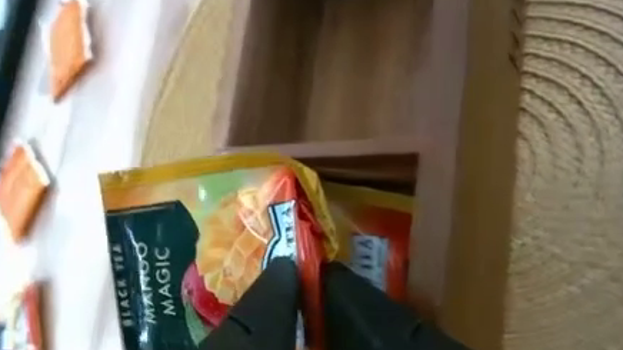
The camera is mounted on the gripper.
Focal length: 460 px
Operator: Find the depth of the spot at x=575, y=35. [inches]
Robot: roughly 5.5 in
Operator: The spot at x=10, y=53 farther than the spot at x=526, y=179 by (inches)?
Robot: roughly 10.6 in
Operator: Estimate the distance between the camera and the spot at x=13, y=43. [inches]
Robot: roughly 16.1 in
Operator: camera to the spot at x=382, y=162 distance pls
[inches]
Robot: roughly 4.4 in
